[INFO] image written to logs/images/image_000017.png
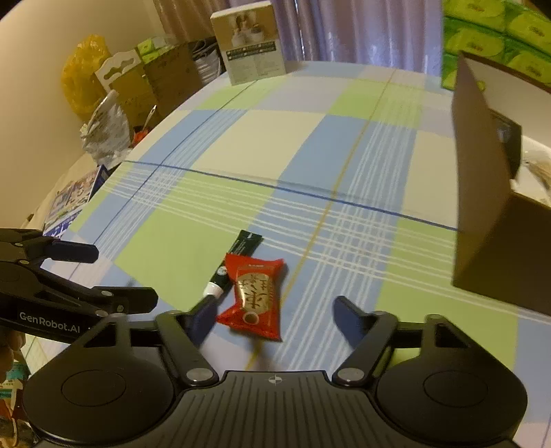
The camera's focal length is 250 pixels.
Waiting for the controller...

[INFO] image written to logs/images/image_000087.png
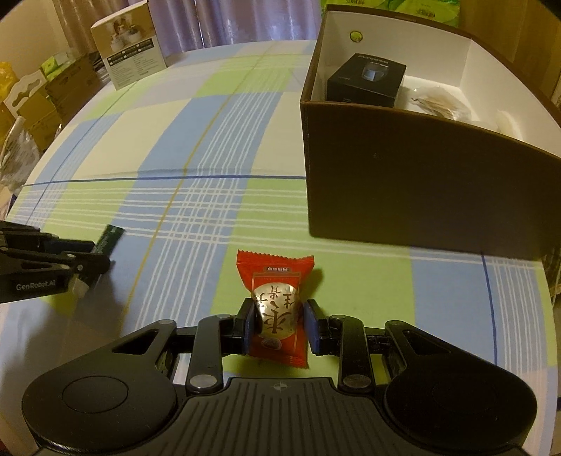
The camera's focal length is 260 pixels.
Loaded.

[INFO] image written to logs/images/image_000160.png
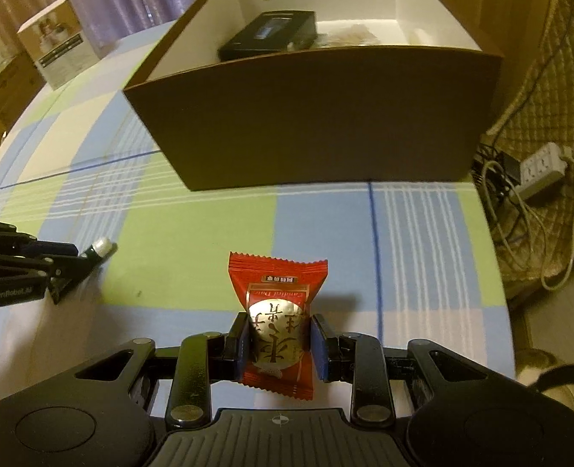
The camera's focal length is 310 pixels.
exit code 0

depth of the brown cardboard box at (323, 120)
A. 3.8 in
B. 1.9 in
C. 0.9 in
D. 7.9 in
D
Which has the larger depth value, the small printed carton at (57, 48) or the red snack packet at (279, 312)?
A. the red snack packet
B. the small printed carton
B
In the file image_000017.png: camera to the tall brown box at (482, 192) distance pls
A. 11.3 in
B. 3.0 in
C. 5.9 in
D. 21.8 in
C
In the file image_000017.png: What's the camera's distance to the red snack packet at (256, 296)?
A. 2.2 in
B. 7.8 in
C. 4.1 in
B
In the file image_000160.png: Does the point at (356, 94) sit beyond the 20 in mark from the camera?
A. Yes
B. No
B
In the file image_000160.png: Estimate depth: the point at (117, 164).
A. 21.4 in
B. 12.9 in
B
